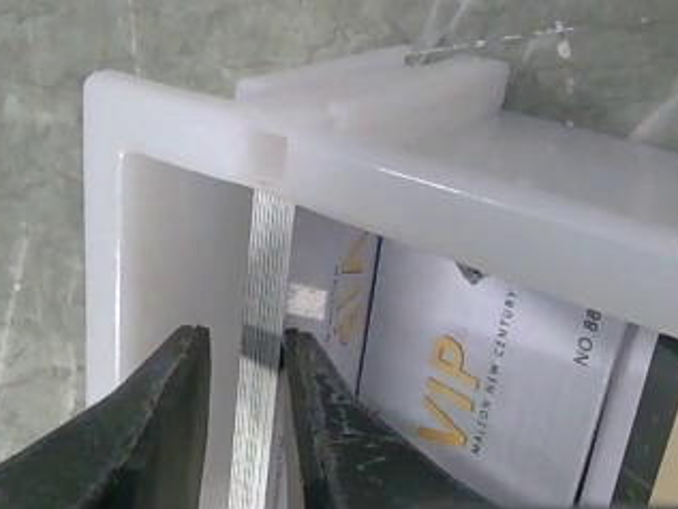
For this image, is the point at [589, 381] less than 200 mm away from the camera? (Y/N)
Y
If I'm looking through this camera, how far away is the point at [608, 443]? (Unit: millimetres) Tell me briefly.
From the viewpoint of this photo, the point at [608, 443] is 162 mm away.
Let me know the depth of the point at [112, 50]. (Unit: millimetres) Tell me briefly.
From the lens, the point at [112, 50] is about 227 mm away.
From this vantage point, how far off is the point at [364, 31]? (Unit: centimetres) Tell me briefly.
From the viewpoint of this photo, the point at [364, 31] is 18.5 cm away.
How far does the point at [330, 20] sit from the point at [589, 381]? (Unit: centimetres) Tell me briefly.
From the point at [589, 381] to the point at [330, 20] it is 9.5 cm.
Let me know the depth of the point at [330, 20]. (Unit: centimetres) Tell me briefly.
From the viewpoint of this photo, the point at [330, 20] is 18.9 cm away.
